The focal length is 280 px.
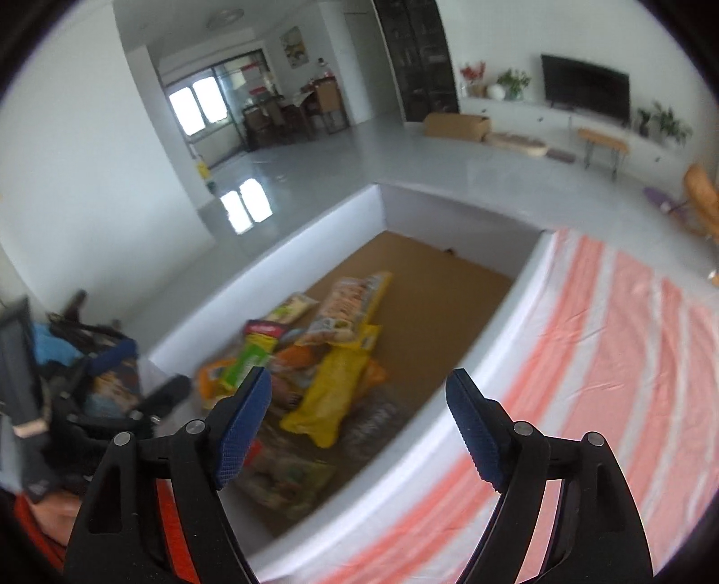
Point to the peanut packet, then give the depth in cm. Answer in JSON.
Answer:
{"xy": [348, 306], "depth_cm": 35.0}

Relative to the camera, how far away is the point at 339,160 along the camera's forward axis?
2555 millimetres

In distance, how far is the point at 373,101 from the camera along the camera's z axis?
347.1 cm

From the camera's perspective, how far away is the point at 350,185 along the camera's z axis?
6.666ft

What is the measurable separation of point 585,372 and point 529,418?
0.306 ft

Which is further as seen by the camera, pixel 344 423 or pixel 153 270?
pixel 153 270

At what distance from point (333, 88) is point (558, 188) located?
329.6cm

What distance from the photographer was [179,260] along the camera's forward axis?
1.68 m

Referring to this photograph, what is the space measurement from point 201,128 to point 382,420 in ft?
16.23

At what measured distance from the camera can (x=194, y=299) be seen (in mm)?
1528

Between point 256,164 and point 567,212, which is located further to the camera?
point 256,164

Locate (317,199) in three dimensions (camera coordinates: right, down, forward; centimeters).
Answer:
(-29.1, -74.0, 198.8)

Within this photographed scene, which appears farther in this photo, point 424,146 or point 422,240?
point 424,146

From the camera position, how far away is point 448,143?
230.8cm

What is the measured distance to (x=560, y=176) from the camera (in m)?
1.55

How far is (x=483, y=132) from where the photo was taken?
208.4 centimetres

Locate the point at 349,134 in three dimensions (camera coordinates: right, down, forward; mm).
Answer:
(-89, -2155, 3225)

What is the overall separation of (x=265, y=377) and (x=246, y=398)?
0.057 ft
